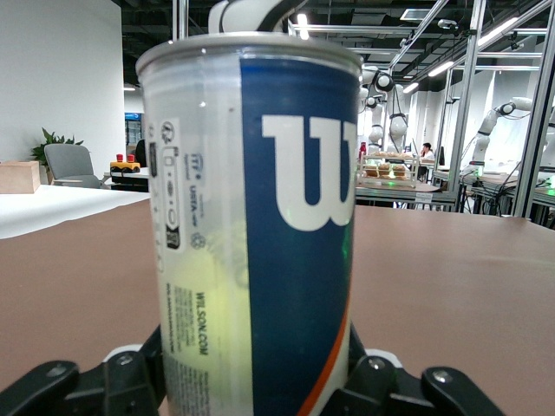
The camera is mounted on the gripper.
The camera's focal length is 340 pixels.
The point at 361,396 sits 8.9 centimeters from the camera.
The distance of the point at 245,402 from the point at 361,396 is about 3.3 centimeters.
The scene depth at the point at 185,328 is 9.8 centimeters.
The camera's distance to the point at 184,82 comes out to 8.4 centimeters.
